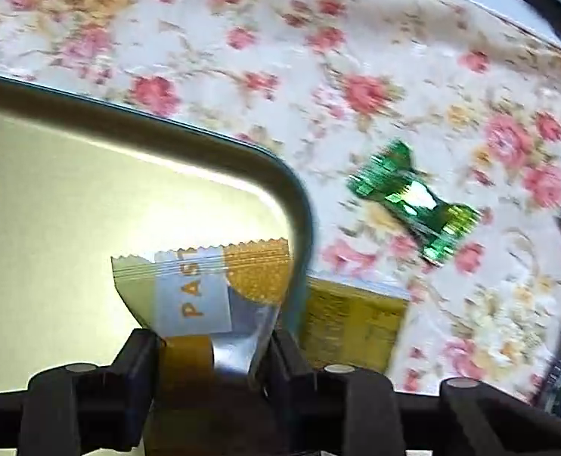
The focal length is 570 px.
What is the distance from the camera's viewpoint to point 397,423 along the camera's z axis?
0.085m

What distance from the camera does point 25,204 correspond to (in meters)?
0.257

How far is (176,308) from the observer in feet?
0.460

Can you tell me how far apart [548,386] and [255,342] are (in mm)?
189

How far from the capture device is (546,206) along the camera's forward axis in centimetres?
27.8

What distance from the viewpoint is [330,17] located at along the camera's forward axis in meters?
0.275

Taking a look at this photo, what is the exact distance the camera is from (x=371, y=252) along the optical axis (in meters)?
0.268

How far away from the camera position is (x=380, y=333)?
25.3 centimetres

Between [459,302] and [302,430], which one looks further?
[459,302]

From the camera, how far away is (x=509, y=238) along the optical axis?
273 millimetres

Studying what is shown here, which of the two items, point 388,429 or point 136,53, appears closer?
point 388,429

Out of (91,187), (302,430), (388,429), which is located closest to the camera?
(388,429)

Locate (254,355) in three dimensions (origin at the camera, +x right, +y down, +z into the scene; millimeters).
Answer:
(-6, 32, 139)

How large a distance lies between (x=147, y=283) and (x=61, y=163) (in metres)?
0.149

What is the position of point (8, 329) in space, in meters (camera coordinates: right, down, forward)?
(-0.129, 0.050, 0.245)

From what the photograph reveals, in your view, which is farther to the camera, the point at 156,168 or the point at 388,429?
the point at 156,168

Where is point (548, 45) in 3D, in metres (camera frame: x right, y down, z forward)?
(0.151, -0.098, 0.276)

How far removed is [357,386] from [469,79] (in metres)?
0.237

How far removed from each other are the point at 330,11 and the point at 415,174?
3.63 inches

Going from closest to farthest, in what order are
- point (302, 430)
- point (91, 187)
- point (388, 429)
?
1. point (388, 429)
2. point (302, 430)
3. point (91, 187)

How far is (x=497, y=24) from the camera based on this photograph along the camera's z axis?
27.5 cm

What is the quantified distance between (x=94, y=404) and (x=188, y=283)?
51mm

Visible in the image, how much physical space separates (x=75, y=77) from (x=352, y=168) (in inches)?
5.93
